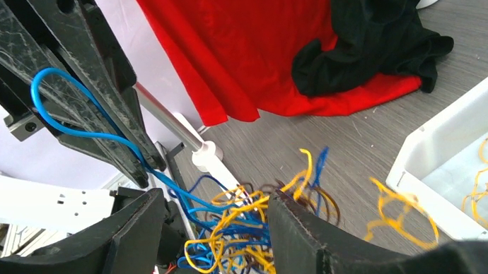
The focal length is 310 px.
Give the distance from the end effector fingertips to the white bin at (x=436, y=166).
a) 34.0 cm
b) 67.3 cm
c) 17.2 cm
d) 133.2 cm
a
